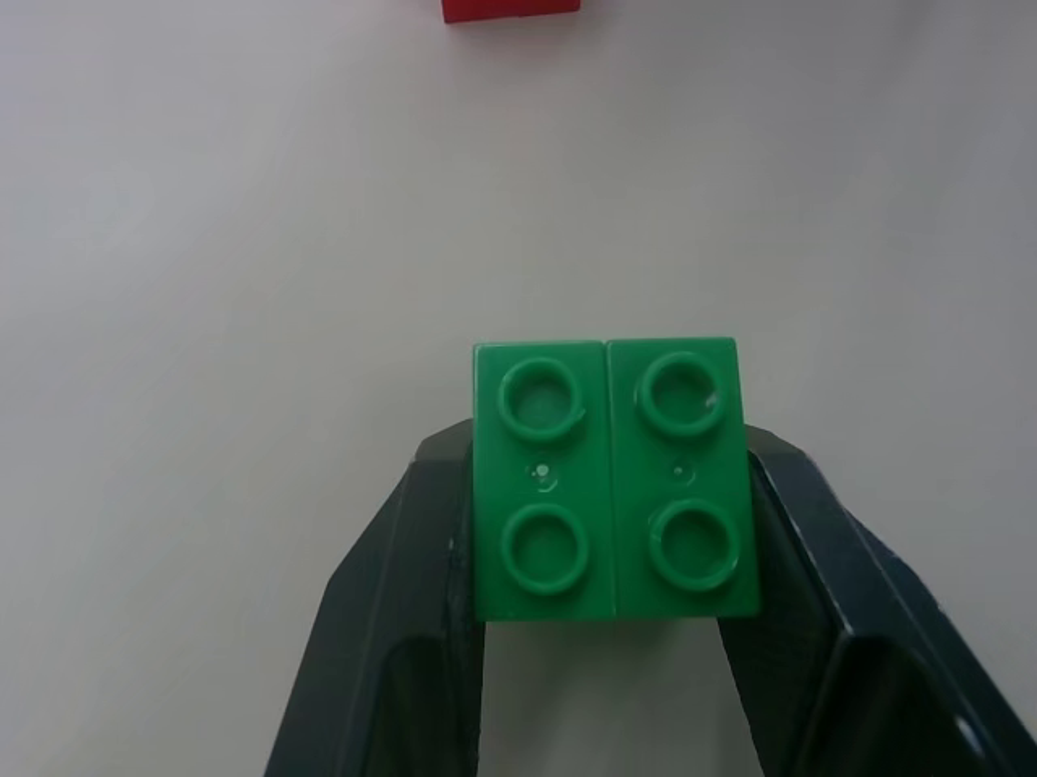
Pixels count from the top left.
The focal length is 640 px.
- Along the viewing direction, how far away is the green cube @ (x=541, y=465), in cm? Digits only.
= 7.6
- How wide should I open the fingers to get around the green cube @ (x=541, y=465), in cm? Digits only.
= 1.6
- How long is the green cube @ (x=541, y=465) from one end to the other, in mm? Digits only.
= 33
